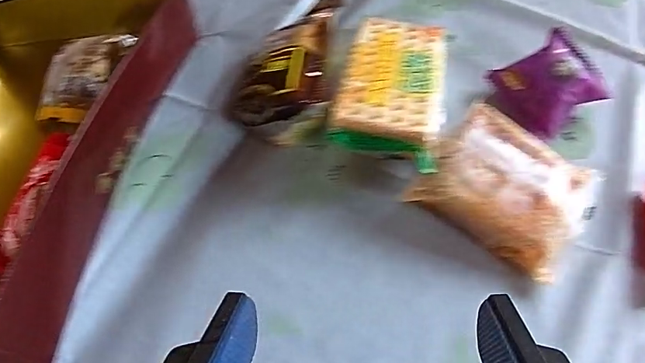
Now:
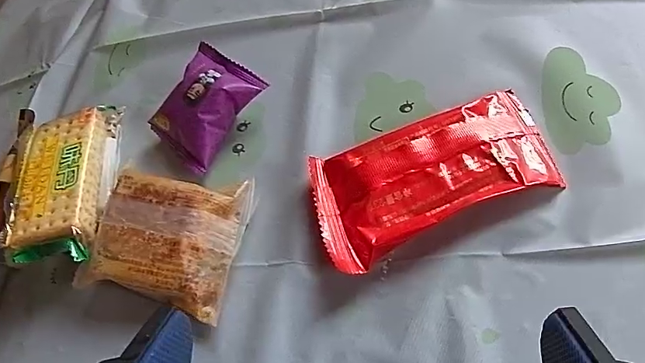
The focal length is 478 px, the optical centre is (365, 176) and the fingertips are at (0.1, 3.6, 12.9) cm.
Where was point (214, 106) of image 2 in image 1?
[574, 91]
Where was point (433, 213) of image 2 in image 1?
out of view
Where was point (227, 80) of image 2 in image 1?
[585, 74]
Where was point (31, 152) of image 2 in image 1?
[355, 36]
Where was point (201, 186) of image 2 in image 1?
[558, 156]
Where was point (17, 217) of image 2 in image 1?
[340, 94]
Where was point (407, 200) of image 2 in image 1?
out of view
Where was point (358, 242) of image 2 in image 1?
out of view
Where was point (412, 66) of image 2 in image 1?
out of view
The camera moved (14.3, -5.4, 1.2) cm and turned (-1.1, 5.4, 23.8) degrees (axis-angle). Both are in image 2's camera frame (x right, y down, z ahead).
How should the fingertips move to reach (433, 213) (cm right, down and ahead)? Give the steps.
In image 1: out of view, so can't triangulate
Depth by eye ≈ 20.2 cm
Right of the camera = (x − centre x) × depth / focal length = (433 − 365) × 20.2 / 478 = 2.9 cm
Down from the camera = (y − centre y) × depth / focal length = (213 − 176) × 20.2 / 478 = 1.6 cm
From the fingertips = (right, down, depth) − fingertips = (2.9, 1.6, 20.2) − (0.1, 3.6, 12.9) = (2.8, -2.0, 7.3) cm
If I closed now, would that point be between the fingertips? no
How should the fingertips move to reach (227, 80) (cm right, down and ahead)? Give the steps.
In image 1: (585, 74)
Lens distortion: too large to triangulate
Depth by eye ≈ 24.6 cm
Right of the camera ≈ -7.4 cm
Down from the camera ≈ -5.2 cm
From the fingertips = (right, down, depth) − fingertips = (-7.4, -5.2, 24.6) − (0.1, 3.6, 12.9) = (-7.5, -8.8, 11.7) cm
If I closed now, would that point be between the fingertips? no
